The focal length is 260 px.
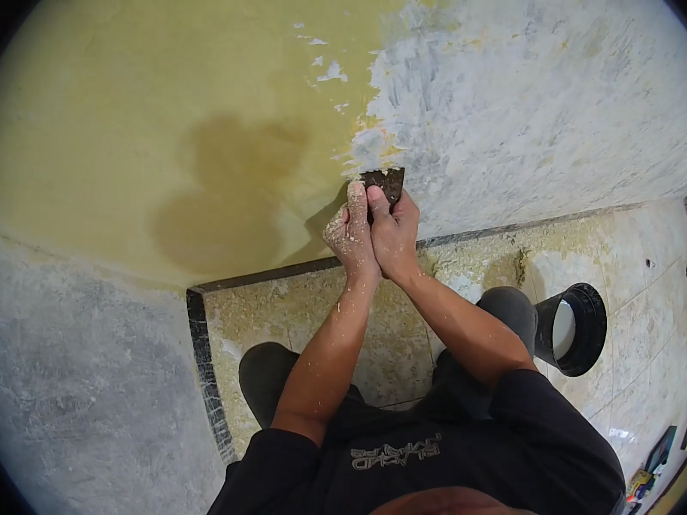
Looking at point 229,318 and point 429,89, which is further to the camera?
point 229,318

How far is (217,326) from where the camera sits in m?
0.77

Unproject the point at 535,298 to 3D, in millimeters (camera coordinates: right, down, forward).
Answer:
(619, 133, 679)

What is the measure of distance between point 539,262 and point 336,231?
0.75 meters

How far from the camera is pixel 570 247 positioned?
0.69 meters

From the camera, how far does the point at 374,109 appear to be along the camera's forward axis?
0.20 m

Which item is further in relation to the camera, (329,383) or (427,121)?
(329,383)

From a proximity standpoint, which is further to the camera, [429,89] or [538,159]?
[538,159]

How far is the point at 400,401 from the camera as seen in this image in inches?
26.36

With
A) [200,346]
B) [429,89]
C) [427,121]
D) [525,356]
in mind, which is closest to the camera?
[429,89]

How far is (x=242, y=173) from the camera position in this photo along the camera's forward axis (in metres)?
0.26

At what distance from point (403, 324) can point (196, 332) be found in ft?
2.07

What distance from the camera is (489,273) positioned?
711 mm

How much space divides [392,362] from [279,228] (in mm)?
496

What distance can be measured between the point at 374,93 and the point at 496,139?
0.18m

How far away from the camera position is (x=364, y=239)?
0.32 meters

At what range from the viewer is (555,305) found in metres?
0.46

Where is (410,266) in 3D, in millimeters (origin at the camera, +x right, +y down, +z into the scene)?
(83, 11, 322)

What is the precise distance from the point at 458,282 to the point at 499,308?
37.7 cm

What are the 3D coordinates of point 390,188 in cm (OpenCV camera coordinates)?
(5.9, -8.8, 32.1)

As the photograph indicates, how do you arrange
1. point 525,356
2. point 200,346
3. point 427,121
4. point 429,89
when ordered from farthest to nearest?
1. point 200,346
2. point 525,356
3. point 427,121
4. point 429,89

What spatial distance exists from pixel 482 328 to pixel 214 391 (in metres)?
0.80

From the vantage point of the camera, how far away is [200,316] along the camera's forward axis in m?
0.76
